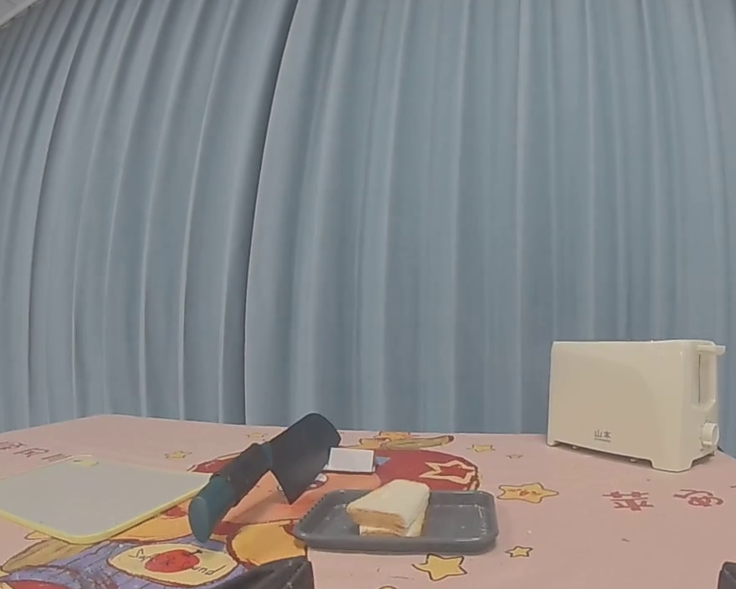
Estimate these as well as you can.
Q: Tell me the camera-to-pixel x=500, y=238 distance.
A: About 3.9 ft
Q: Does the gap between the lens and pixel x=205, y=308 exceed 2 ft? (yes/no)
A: Yes
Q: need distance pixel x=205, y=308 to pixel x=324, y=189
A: About 1.8 ft
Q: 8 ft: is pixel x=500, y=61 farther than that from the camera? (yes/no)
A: No
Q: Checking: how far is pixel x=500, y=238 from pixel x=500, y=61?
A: About 1.9 ft
